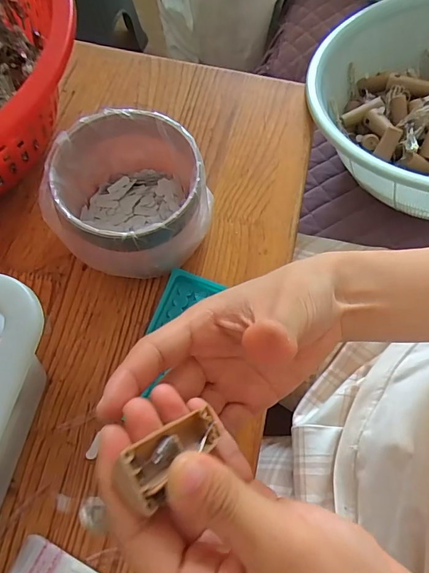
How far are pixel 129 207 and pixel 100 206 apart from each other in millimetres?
28

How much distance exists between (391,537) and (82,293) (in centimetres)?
29.7

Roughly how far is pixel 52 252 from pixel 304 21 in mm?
551

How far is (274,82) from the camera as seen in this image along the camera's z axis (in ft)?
1.489

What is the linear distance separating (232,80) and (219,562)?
1.477 ft

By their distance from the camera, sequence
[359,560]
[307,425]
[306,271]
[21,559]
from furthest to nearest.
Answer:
1. [307,425]
2. [21,559]
3. [306,271]
4. [359,560]

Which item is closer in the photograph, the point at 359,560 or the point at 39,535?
the point at 359,560

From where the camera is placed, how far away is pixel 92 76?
0.449m

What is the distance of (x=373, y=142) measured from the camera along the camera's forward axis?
17.72 inches

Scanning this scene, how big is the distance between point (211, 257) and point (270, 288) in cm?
18.3

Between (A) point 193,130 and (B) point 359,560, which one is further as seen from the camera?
(A) point 193,130

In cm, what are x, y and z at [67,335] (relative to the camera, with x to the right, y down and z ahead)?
(-12.3, 4.1, 34.6)

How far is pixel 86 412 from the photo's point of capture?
1.065 feet

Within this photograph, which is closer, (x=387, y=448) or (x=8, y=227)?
(x=387, y=448)

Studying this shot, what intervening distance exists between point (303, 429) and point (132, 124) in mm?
290

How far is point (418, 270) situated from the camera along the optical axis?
0.816ft

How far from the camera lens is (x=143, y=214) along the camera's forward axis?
36.9 centimetres

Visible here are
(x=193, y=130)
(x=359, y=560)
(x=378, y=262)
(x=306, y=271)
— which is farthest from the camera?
(x=193, y=130)

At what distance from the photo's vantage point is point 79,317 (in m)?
0.351

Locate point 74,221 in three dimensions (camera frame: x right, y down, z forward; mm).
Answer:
(-100, -46, 295)

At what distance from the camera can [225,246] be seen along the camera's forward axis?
1.257ft

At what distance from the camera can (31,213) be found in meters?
0.383

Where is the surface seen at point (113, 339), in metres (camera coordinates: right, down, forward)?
(-0.085, 0.045, 0.346)
